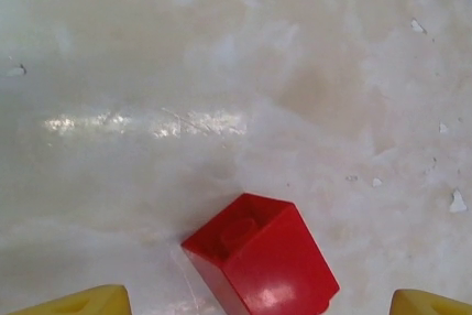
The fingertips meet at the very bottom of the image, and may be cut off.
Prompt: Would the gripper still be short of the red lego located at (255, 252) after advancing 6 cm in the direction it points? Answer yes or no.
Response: No

